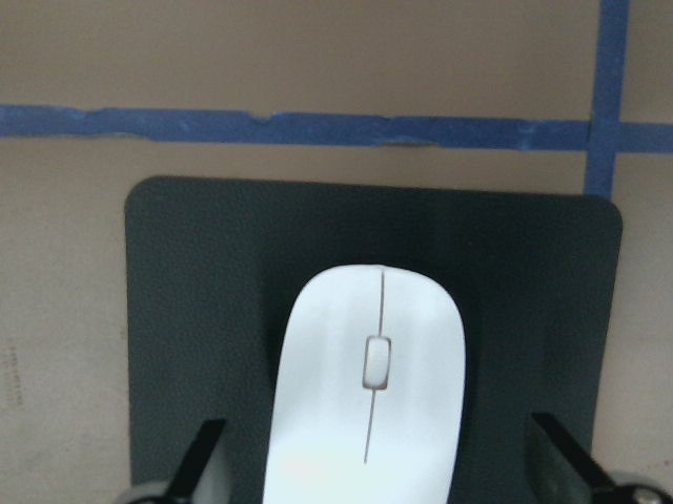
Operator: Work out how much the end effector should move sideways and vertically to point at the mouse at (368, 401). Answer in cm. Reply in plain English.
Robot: 0.3 cm to the left and 1.6 cm up to line up with the mouse at (368, 401).
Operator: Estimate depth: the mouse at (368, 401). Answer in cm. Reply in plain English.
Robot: About 14.4 cm from the camera.
